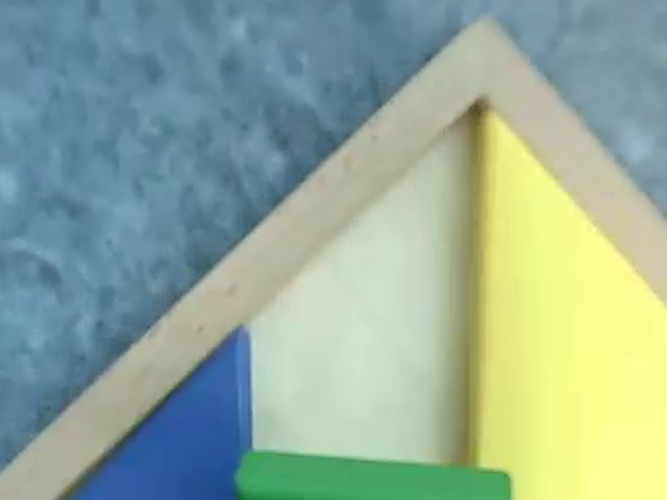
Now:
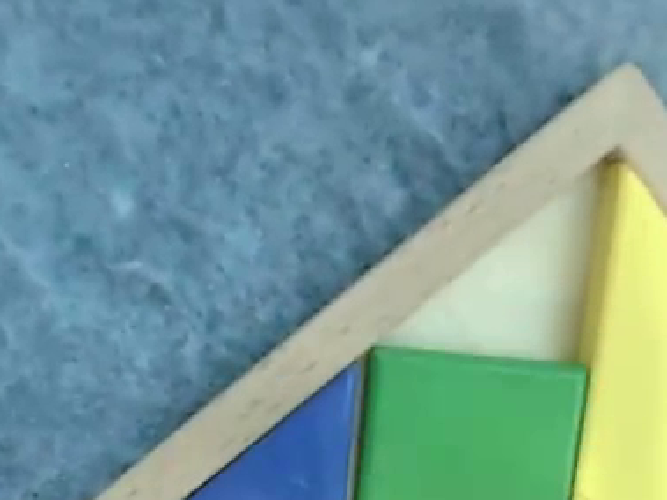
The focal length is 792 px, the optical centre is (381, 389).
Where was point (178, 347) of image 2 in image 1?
[72, 326]
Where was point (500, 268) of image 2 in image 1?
[386, 224]
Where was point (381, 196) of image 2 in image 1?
[260, 161]
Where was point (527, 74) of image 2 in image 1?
[394, 39]
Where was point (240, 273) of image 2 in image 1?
[128, 247]
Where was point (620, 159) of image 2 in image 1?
[487, 107]
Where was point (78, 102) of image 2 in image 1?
out of view
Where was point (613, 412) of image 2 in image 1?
[508, 355]
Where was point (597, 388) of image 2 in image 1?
[490, 331]
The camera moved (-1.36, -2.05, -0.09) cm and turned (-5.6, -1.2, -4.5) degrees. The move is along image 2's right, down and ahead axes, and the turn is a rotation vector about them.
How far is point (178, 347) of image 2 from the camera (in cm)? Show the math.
Match in image 1: (72, 326)
Lens distortion: small
Corrected for the turn = (72, 326) rotated by (5.6, 1.2, 4.5) degrees = (96, 224)
Disparity in y = 224 - 347 = -123 px
Pixels from centre = 224 - 389 = -165 px
Depth = (focal length × move down - pixels from centre × move ahead) / disparity = (792 × (-2.05) - (-165) × (-0.09)) / (-123) = (-1623.6 - 14.85) / (-123) = -1638.45 / (-123) = 13.3 cm
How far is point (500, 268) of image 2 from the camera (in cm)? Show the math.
Match in image 1: (386, 224)
Lens distortion: small
Corrected for the turn = (386, 224) rotated by (5.6, 1.2, 4.5) degrees = (419, 143)
Disparity in y = 143 - 268 = -125 px
Pixels from centre = 143 - 389 = -246 px
Depth = (focal length × move down - pixels from centre × move ahead) / disparity = (792 × (-2.05) - (-246) × (-0.09)) / (-125) = (-1623.6 - 22.14) / (-125) = -1645.74 / (-125) = 13.2 cm
